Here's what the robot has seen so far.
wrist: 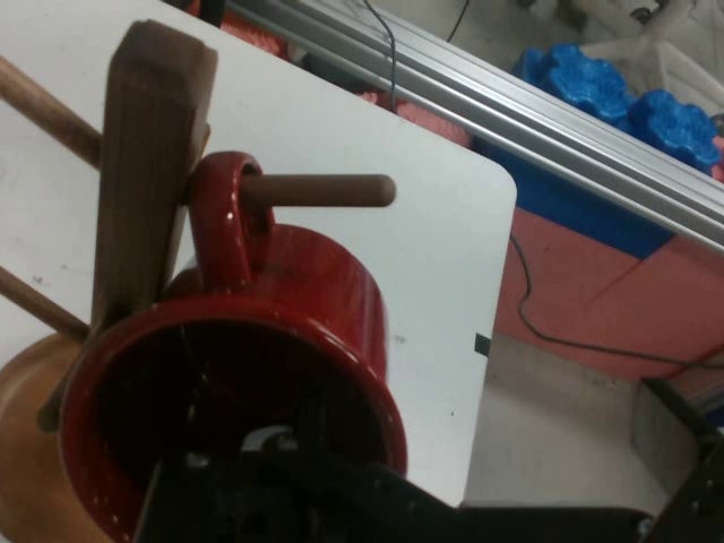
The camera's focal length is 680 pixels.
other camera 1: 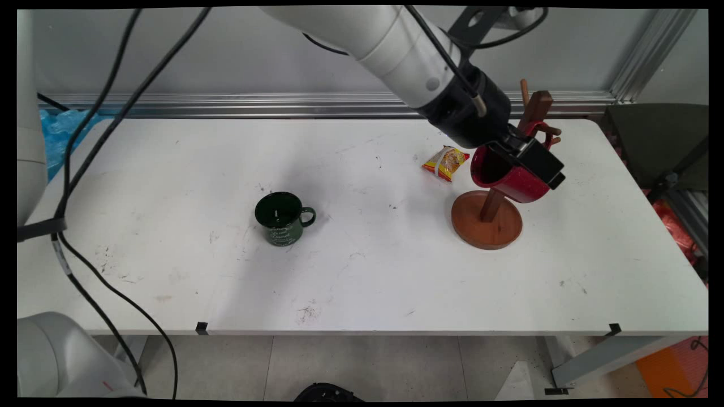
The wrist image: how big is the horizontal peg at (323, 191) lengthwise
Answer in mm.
46 mm.

